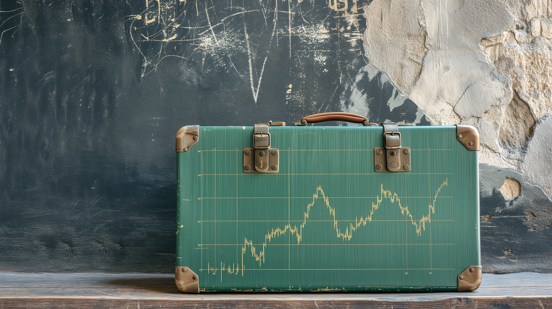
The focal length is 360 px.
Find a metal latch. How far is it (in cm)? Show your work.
Position in the image: (261, 151)
Edges: (258, 172), (269, 121)
Span in pixels = sqrt((269 - 258)^2 + (172 - 121)^2) = 52 px
Actual span: about 9.0 cm
Distance from the camera = focal length * actual span / span in pixels = 360 * 9.0 / 52 = 62.3 cm
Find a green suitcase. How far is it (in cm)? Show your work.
Position in the image: (327, 208)
Edges: (177, 208), (477, 208)
Span in pixels = 477 - 177 = 300 px
Actual span: about 52.1 cm
Distance from the camera = focal length * actual span / span in pixels = 360 * 52.1 / 300 = 62.5 cm
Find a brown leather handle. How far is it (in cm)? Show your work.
Position in the image: (334, 118)
Edges: (301, 118), (367, 118)
Span in pixels = 367 - 301 = 66 px
Actual span: about 12.7 cm
Distance from the camera = focal length * actual span / span in pixels = 360 * 12.7 / 66 = 69.3 cm
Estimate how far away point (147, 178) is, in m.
0.83
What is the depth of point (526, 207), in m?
0.82
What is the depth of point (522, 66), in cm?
83.6
